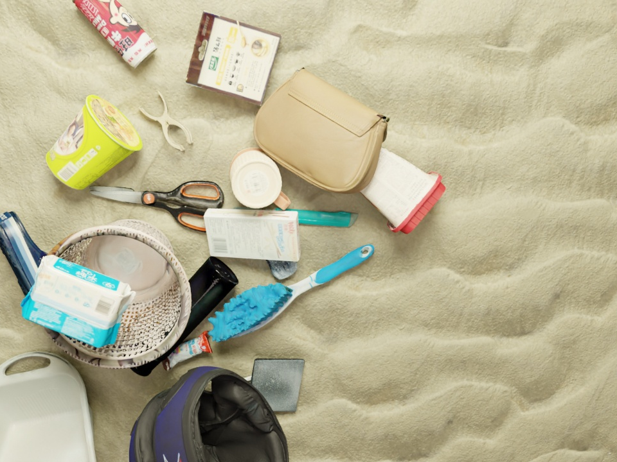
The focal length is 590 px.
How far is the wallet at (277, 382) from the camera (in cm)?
110.4
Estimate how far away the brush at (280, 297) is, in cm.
103.2
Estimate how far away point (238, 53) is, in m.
0.90
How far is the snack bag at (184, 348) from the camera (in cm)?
107.9
